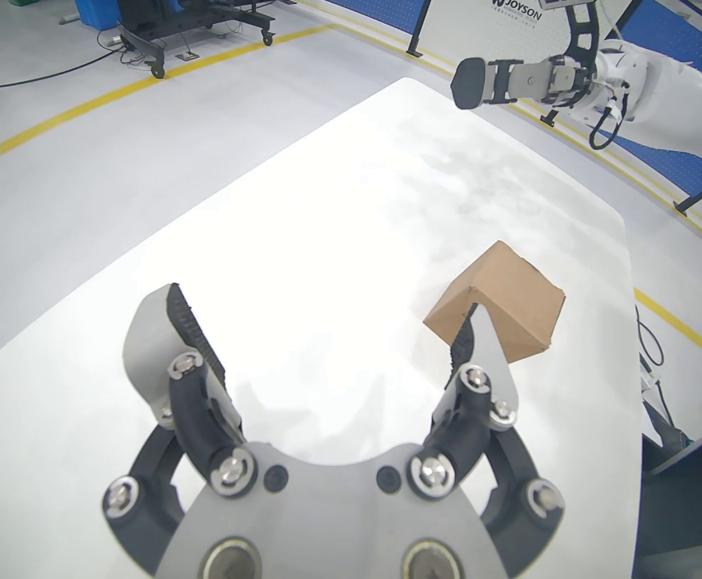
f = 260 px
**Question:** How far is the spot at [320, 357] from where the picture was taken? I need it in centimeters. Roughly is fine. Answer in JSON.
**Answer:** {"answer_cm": 24}

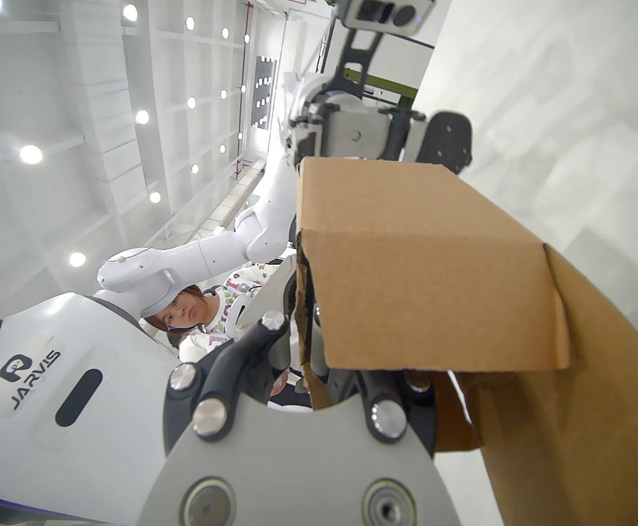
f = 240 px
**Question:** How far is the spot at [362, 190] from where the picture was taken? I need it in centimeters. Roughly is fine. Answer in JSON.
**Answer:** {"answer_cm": 10}

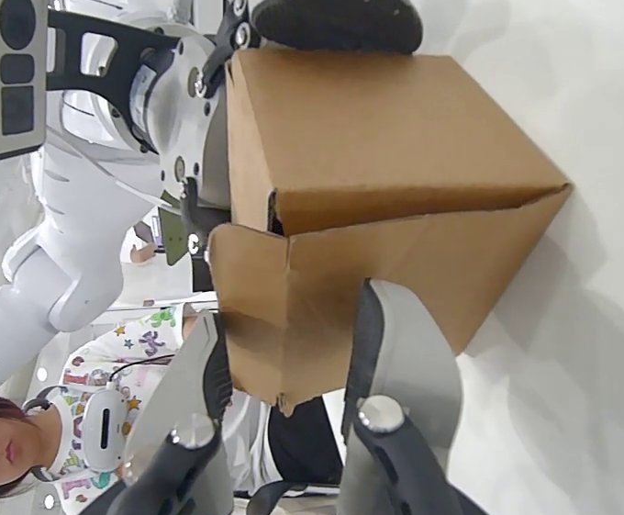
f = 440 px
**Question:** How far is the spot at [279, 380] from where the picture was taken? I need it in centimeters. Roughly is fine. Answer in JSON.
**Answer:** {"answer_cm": 13}

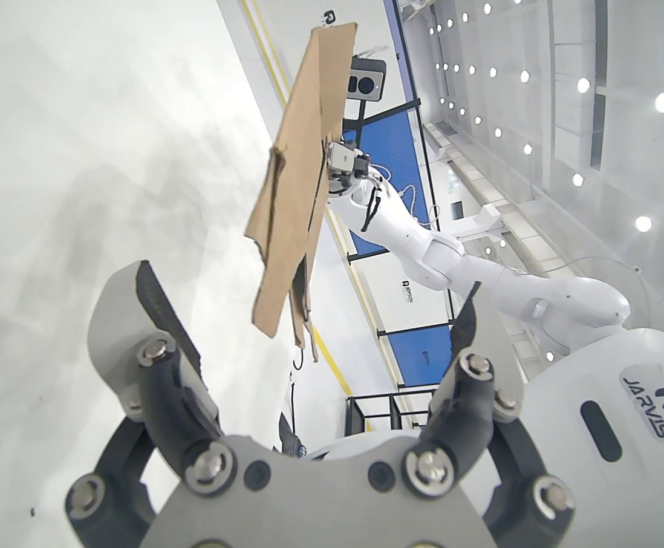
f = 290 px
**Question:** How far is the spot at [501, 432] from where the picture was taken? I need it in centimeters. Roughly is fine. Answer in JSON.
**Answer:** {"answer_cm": 7}

